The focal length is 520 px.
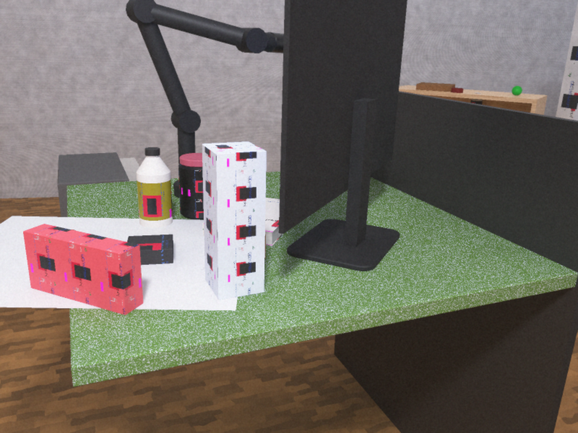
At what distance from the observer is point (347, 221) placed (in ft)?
3.196

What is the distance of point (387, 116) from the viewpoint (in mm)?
1130

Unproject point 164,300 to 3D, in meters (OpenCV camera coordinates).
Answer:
(-0.187, 0.126, 0.778)

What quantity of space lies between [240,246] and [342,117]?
0.285m

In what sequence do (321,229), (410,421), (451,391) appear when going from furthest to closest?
(410,421)
(451,391)
(321,229)

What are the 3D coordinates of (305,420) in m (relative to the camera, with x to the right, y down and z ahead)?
(0.049, 0.614, 1.563)

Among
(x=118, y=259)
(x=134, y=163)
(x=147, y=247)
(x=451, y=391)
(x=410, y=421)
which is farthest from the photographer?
(x=134, y=163)

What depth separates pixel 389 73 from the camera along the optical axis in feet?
3.560

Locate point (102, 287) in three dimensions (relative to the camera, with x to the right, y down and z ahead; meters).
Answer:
(-0.263, 0.101, 0.735)

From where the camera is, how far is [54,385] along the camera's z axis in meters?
1.685

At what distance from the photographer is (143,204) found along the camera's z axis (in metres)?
1.064

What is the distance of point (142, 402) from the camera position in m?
1.618

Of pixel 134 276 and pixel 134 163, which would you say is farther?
pixel 134 163

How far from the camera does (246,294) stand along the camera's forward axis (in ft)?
2.625

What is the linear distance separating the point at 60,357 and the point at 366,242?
4.394ft

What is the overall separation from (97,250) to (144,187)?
34.9 centimetres

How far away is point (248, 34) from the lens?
3.675ft

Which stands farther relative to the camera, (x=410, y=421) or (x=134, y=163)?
(x=134, y=163)

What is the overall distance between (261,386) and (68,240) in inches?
44.29

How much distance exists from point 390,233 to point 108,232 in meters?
0.568

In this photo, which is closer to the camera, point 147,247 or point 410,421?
point 147,247

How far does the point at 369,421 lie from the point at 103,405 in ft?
2.674

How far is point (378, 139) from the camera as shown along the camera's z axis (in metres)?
1.098
